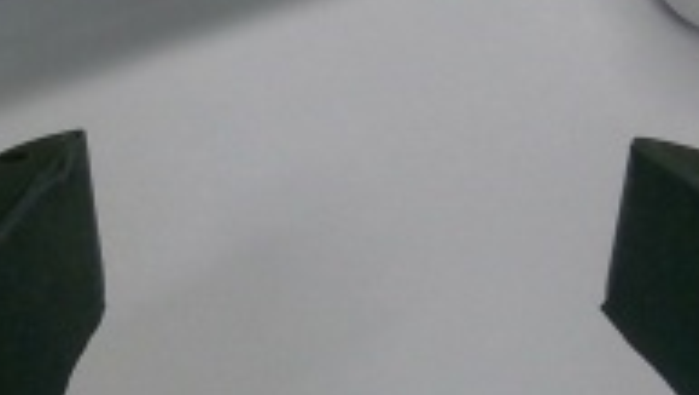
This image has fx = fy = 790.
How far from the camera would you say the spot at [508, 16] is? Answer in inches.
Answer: Approx. 12 in.
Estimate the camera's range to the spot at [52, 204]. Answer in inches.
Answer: Approx. 4 in.
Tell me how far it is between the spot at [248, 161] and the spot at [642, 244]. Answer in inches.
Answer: Approx. 5 in.
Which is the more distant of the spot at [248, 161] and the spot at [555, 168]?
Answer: The spot at [555, 168].
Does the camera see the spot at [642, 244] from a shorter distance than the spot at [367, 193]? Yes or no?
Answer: Yes.
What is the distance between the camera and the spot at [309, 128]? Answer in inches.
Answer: Approx. 9 in.
